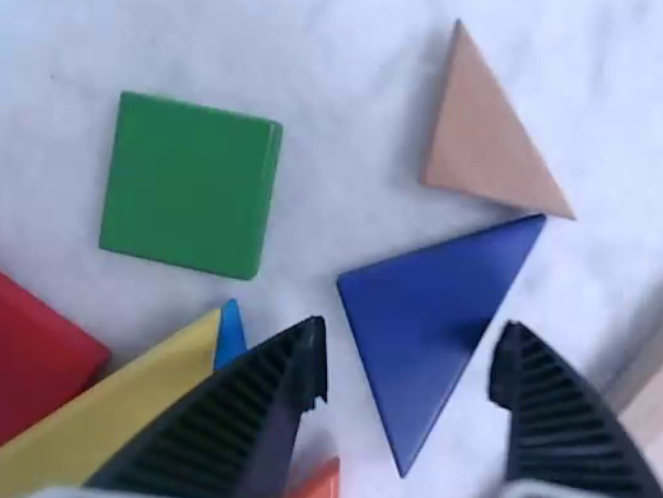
The green square: how wide?
1. 2.1 cm
2. 3.5 cm
3. 5.8 cm
4. 9.6 cm
2.
Depth of the tan triangle near (481, 139) from the viewer?
1. 11.9 cm
2. 25.5 cm
1.
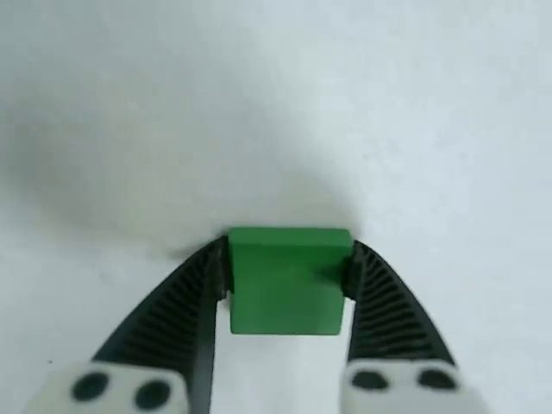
The plain green square: how wide?
1. 1.9 cm
2. 3.7 cm
3. 7.3 cm
2.
Depth of the white table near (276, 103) from the viewer?
1. 18.6 cm
2. 6.8 cm
3. 11.2 cm
3.
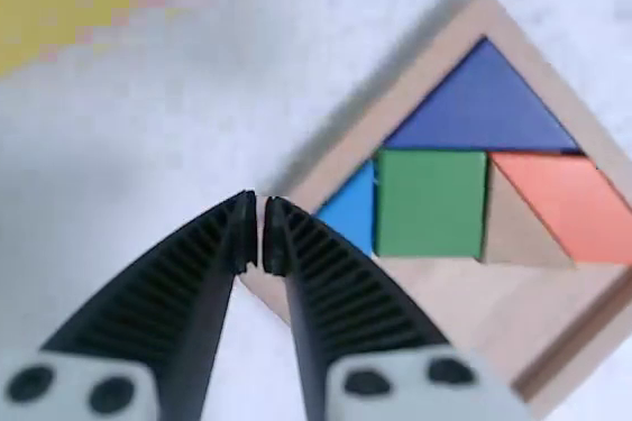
Depth of the pale triangle from the viewer?
1. 105.8 cm
2. 16.9 cm
3. 31.2 cm
4. 57.4 cm
2.
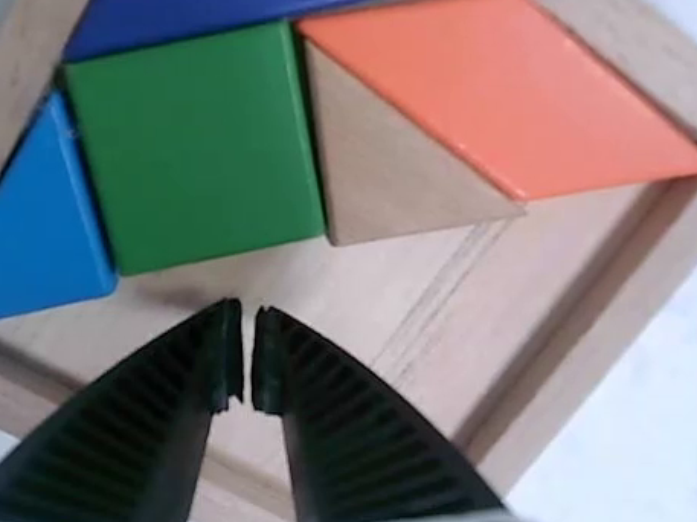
Depth of the green square from the viewer?
1. 11.4 cm
2. 18.7 cm
3. 30.6 cm
1.
